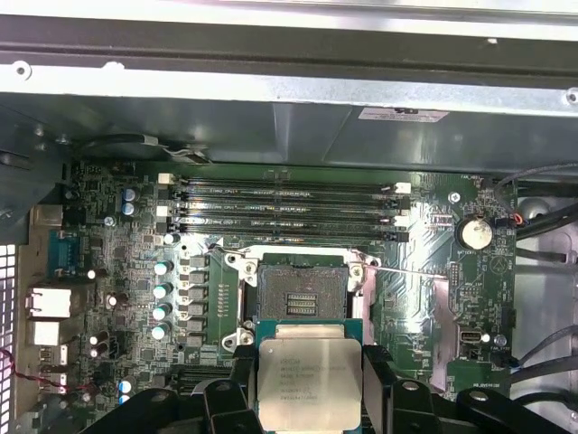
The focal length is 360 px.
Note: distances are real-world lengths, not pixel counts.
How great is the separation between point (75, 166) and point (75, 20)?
178 millimetres

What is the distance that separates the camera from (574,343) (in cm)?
25.4

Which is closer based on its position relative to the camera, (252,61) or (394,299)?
(252,61)

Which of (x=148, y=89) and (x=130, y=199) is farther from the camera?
(x=130, y=199)

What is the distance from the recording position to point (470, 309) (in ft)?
0.790

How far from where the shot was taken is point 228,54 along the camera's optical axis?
0.289 ft

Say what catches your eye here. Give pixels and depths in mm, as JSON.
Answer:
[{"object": "open socket", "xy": [302, 289], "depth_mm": 236}, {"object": "cpu", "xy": [308, 380], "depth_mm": 142}]

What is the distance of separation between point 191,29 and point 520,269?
0.880 ft

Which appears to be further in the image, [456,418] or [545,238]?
[545,238]

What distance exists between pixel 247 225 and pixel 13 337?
0.149m

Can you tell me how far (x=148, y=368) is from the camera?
0.781 ft

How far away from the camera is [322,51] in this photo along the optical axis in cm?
8.8

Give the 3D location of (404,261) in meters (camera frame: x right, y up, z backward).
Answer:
(0.078, -0.027, -0.240)

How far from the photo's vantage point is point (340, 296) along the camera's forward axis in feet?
0.774

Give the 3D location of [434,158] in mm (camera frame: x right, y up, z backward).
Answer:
(85, 36, -207)

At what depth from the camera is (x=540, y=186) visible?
25.6 cm

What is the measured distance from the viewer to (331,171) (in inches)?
9.37

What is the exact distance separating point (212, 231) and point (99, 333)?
0.100 m
